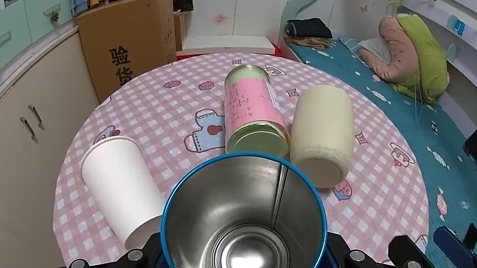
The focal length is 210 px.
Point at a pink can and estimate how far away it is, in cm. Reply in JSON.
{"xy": [254, 120], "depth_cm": 19.6}
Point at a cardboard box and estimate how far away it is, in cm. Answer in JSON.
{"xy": [126, 37], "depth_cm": 73.2}
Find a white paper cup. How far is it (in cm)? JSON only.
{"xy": [115, 173], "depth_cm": 15.0}
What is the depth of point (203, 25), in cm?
135.4
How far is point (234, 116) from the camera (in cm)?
21.0
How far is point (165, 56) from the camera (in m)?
0.892
